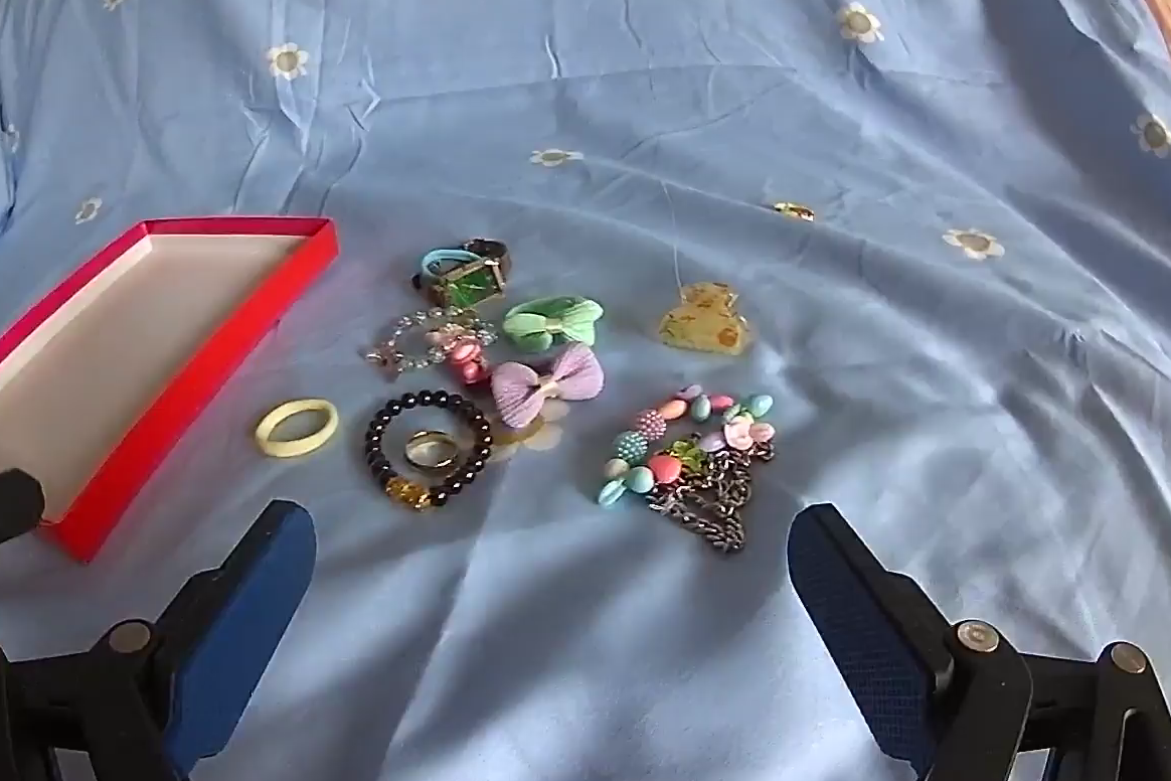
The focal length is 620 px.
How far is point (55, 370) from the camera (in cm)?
32.7
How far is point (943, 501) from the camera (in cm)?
18.4
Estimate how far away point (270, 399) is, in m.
0.29
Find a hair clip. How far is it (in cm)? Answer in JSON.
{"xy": [520, 389], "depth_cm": 26.4}
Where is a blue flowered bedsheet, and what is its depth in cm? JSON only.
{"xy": [1039, 348], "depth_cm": 23.5}
